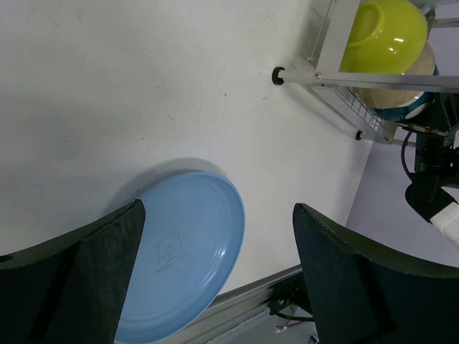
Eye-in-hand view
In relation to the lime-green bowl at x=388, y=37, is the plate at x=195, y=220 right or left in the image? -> left
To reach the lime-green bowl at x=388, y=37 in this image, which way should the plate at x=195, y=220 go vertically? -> up
